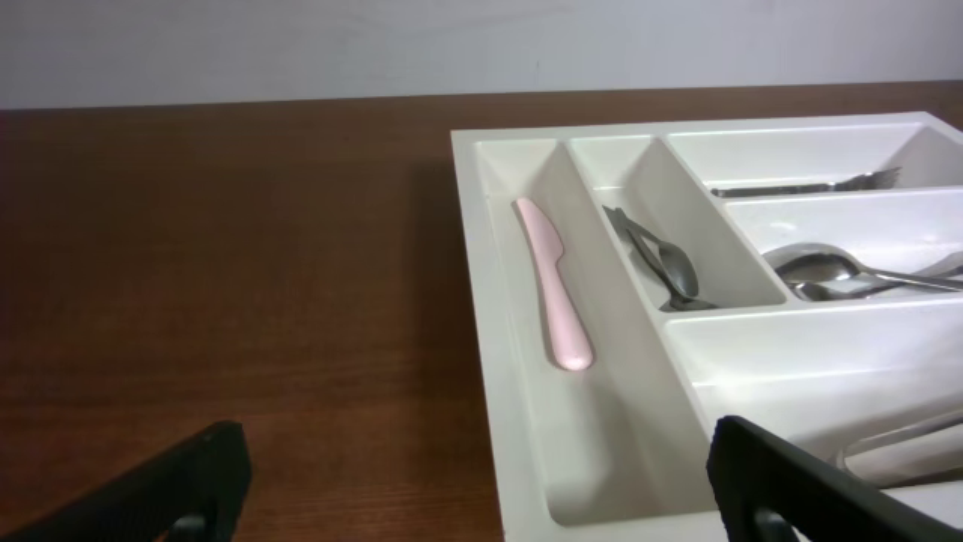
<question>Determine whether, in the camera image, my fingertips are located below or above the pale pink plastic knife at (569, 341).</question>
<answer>below</answer>
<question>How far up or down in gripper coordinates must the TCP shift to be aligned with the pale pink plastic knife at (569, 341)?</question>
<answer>down by 9.8 centimeters</answer>
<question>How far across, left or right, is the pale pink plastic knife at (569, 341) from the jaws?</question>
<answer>right by 5.3 centimeters</answer>
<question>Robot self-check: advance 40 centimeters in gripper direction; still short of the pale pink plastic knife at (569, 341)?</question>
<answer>no</answer>
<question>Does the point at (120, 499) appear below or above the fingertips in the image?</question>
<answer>below</answer>
